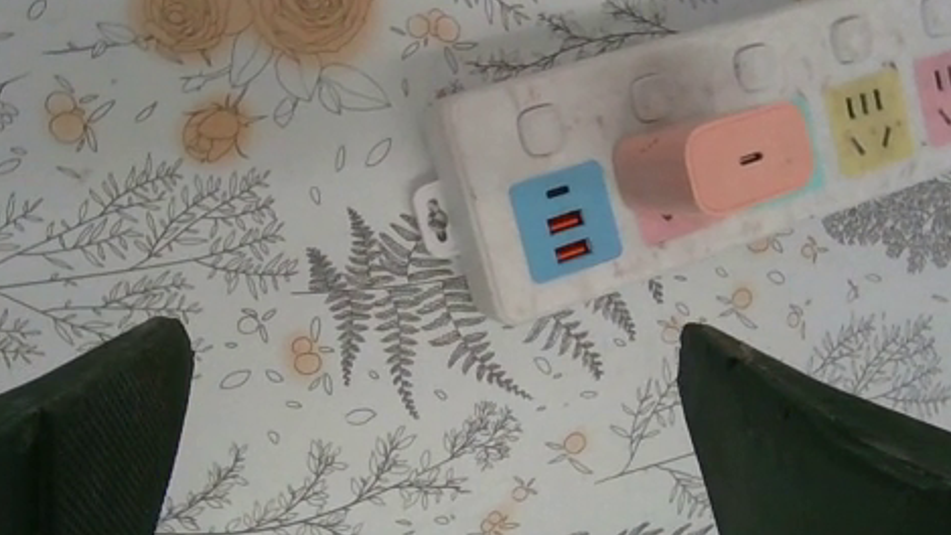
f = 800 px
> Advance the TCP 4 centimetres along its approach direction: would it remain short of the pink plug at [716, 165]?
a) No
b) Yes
b)
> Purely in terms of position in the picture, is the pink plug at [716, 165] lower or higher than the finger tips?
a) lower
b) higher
b)
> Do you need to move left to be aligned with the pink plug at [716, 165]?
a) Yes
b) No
b)
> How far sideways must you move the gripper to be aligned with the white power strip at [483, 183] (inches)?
0.7 inches right
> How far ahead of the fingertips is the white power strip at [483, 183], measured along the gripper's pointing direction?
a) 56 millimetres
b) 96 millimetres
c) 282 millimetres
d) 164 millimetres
b)
